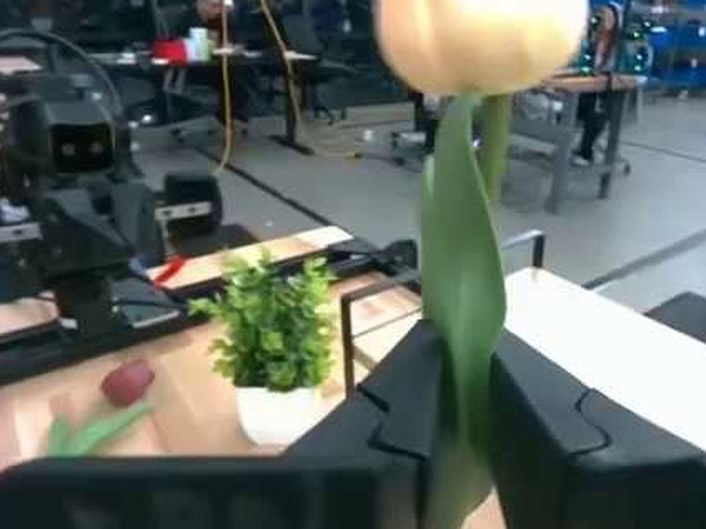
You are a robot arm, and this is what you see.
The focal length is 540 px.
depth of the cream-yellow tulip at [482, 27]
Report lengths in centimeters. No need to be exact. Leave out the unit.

8

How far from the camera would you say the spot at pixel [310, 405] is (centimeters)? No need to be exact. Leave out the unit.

44

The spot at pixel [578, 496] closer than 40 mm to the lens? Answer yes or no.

No

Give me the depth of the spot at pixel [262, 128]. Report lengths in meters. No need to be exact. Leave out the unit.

4.38

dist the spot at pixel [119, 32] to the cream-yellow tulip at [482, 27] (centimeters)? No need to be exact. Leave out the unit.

439

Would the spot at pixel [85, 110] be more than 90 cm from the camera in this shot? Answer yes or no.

No

